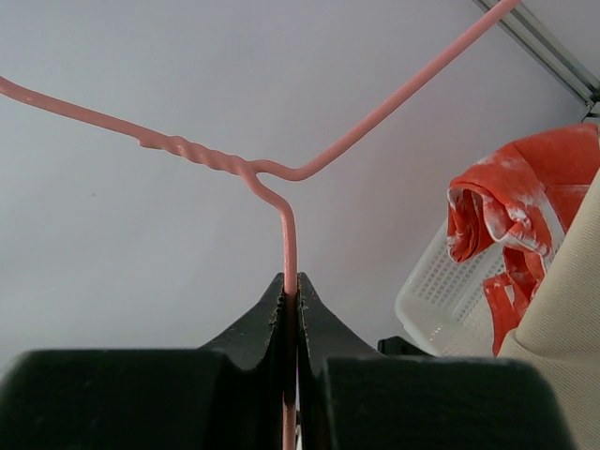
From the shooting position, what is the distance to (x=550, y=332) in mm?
155

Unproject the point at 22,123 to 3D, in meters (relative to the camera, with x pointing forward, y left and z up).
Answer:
(0.513, 0.393, 0.148)

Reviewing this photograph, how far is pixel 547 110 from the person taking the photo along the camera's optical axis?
66.4 cm

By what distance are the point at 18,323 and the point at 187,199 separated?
1.173 ft

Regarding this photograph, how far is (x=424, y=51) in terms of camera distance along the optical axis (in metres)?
0.586

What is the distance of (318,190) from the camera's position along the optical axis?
0.631m

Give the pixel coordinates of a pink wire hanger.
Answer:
[289, 243]

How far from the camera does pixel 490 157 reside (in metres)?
0.435

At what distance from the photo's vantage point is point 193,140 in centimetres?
56.5

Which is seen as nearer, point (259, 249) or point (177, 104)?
point (177, 104)

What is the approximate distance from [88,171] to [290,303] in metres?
0.550

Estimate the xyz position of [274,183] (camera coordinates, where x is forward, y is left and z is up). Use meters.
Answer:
(0.615, 0.043, 0.075)

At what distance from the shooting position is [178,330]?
2.194ft

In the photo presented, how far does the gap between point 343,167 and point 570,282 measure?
0.494 meters

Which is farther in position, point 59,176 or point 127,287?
point 127,287

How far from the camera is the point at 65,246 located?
1.903ft

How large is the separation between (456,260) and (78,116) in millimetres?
584

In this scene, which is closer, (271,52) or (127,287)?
(271,52)
